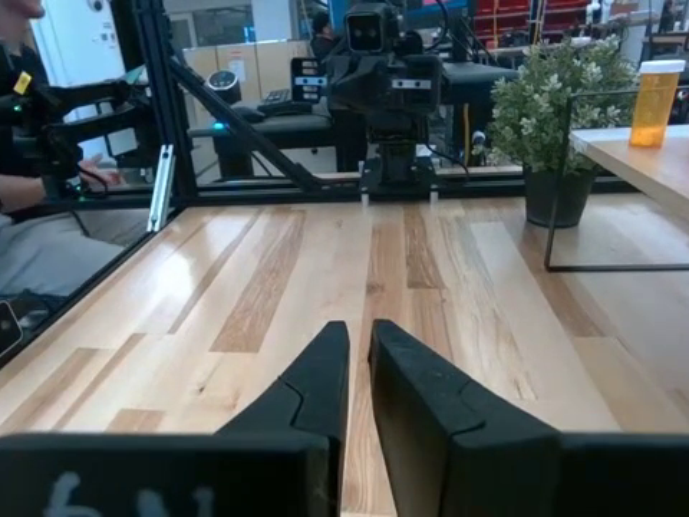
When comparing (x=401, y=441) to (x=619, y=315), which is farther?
(x=619, y=315)

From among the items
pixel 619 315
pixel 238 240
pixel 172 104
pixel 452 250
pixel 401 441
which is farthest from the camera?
pixel 172 104

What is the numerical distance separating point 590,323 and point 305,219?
1.366ft

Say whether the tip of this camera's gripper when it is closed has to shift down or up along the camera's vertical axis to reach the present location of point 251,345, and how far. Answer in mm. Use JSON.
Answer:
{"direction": "down", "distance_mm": 59}

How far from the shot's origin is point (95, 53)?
3.974 m

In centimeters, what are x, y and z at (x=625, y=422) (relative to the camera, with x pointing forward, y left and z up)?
(31.7, -18.6, -10.9)

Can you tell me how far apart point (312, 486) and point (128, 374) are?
0.397 m

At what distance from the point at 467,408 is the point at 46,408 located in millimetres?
390

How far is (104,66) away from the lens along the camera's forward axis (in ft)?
13.321

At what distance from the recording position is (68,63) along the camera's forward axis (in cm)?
378.6

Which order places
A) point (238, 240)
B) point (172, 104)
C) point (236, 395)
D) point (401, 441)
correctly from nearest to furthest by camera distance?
point (401, 441), point (236, 395), point (238, 240), point (172, 104)

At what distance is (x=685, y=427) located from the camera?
1.021ft

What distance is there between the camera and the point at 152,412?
0.341 m

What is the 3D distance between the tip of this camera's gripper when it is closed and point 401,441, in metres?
0.030

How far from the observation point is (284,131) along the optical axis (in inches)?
44.17

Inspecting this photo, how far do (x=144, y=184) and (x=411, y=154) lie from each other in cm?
50.8

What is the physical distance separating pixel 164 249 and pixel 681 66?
58.4 centimetres

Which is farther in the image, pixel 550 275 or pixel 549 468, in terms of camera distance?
pixel 550 275

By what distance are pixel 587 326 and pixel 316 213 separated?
422 mm

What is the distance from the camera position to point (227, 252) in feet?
1.998

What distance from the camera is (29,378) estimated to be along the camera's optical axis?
1.258ft

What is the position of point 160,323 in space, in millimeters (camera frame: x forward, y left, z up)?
(453, 185, -65)

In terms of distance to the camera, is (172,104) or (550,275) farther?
(172,104)

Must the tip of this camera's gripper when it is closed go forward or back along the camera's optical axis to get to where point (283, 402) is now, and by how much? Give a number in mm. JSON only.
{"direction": "back", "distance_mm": 44}

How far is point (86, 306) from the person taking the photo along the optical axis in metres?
0.494

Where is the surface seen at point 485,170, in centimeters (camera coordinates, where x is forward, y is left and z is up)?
(81.7, -24.3, 15.2)

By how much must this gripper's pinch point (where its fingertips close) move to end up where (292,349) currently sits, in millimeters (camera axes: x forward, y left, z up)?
(297, 50, -61)
